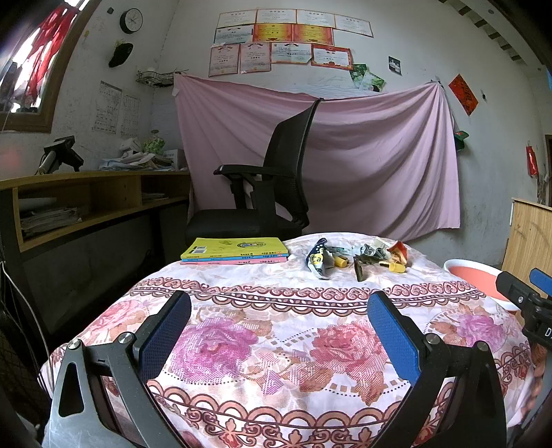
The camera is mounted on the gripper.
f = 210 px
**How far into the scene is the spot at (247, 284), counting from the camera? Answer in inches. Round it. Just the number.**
12

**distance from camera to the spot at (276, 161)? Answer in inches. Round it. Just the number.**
34

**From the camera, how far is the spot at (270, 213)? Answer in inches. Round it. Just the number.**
25

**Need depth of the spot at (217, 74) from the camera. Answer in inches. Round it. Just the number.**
41

